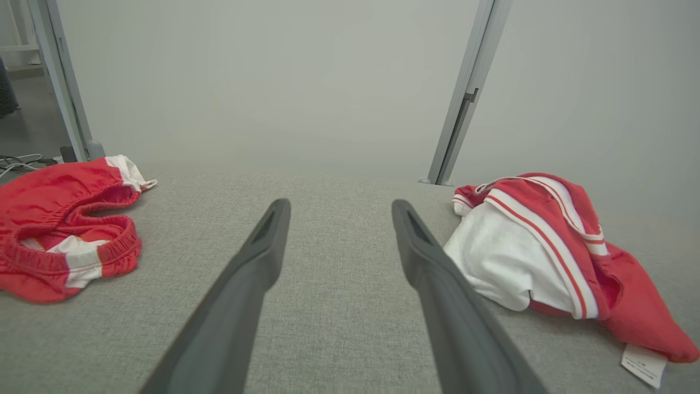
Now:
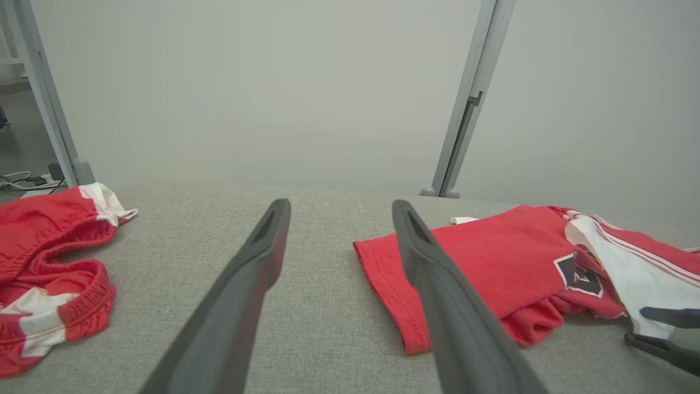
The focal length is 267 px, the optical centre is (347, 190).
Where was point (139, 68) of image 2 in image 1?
[154, 56]
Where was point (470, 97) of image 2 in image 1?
[466, 94]
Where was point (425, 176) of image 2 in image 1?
[421, 166]
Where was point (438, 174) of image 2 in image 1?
[434, 164]
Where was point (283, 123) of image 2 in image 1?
[288, 112]
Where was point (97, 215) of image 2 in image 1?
[123, 182]
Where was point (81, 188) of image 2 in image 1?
[106, 159]
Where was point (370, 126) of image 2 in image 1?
[370, 118]
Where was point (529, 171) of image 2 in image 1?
[521, 166]
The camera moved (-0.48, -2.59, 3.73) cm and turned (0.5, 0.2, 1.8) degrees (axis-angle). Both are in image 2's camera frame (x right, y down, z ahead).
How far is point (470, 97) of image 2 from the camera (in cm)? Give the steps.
Same point in image 1: (466, 94)
Lens distortion: small
Corrected for the turn = (466, 94) rotated by (-0.5, -0.2, -1.8) degrees = (461, 93)
Parallax in x = 461 - 470 = -9 px, too small to triangulate
Estimated depth: about 63.3 cm
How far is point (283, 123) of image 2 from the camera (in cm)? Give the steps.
Same point in image 1: (288, 112)
Lens distortion: small
Corrected for the turn = (288, 112) rotated by (-0.5, -0.2, -1.8) degrees = (285, 116)
Parallax in y = 116 - 123 = -7 px, too small to triangulate
Estimated depth: about 65.7 cm
